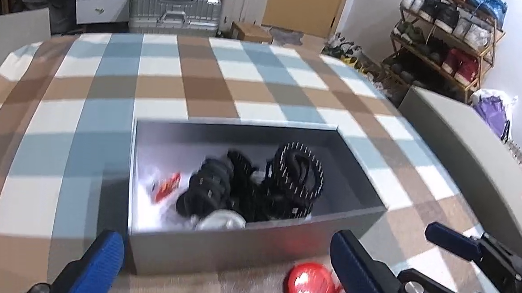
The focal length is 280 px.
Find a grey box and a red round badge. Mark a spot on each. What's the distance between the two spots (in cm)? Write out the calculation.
Grey box: pixel (165, 146), depth ≈ 22.2 cm
Red round badge: pixel (311, 290), depth ≈ 18.4 cm
Gap across the image ≈ 15.9 cm
Depth gap = 22.2 - 18.4 = 3.8 cm
Distance = √(gap across the image² + depth gap²) = √(15.9² + 3.8²) = 16.3 cm
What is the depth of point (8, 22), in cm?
36.2
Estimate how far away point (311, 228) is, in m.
0.166
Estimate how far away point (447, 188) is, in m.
0.327
